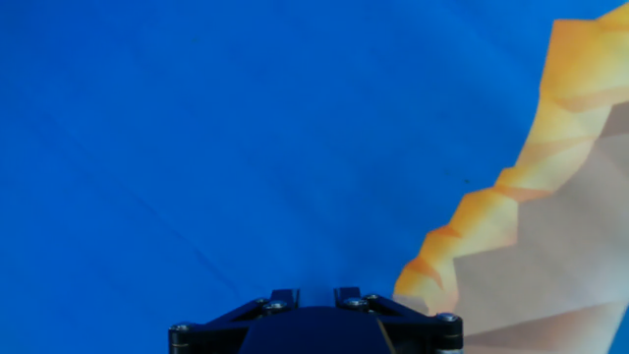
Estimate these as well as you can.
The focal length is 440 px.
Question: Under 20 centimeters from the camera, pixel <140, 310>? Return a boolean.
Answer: False

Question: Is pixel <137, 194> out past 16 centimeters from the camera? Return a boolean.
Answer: True

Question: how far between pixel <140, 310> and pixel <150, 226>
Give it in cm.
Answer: Roughly 5.6 centimeters.

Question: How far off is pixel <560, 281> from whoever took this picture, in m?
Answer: Roughly 0.280 meters.

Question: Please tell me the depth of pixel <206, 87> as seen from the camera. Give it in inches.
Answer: Roughly 10.8 inches.

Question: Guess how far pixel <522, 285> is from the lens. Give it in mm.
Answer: Roughly 281 millimeters.

